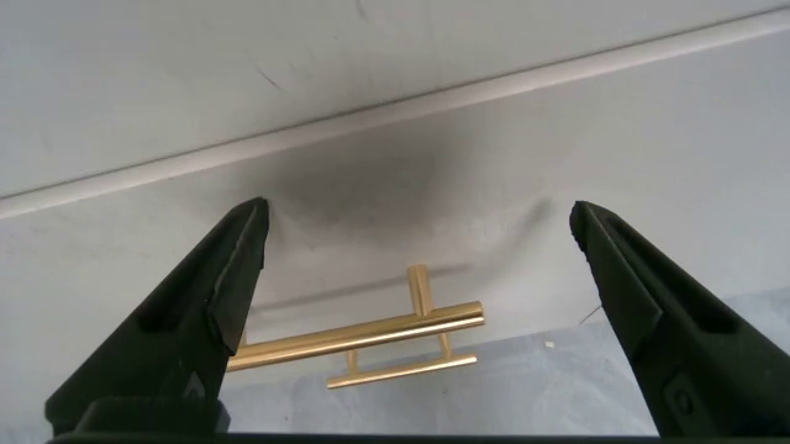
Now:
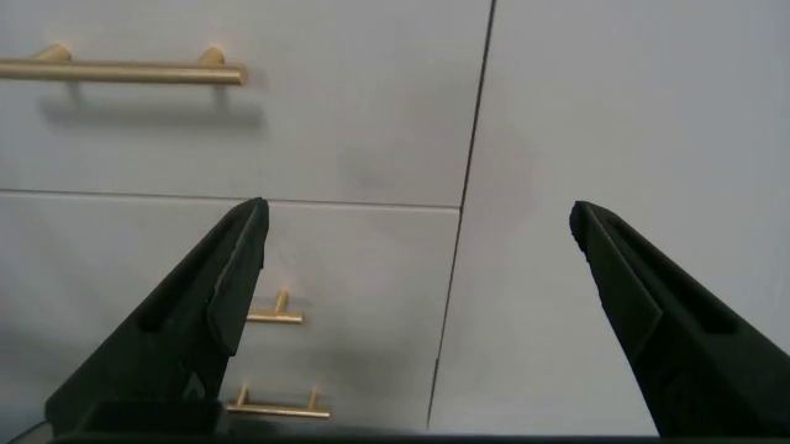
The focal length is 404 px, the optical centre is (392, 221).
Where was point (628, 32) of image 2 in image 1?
out of view
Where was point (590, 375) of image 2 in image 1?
out of view
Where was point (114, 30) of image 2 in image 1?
out of view
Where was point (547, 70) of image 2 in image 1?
out of view
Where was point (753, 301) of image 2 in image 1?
out of view
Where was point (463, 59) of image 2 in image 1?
out of view
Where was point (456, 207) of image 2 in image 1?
out of view
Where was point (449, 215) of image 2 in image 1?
out of view
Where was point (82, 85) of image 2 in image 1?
out of view
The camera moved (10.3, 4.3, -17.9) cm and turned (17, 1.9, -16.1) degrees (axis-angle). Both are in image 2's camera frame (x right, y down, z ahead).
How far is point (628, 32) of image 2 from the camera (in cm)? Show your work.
Same point in image 1: out of view, so can't triangulate
Depth ~ 21.5 cm
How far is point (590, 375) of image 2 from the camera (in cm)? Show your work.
Same point in image 1: out of view, so can't triangulate
Depth ~ 52.0 cm
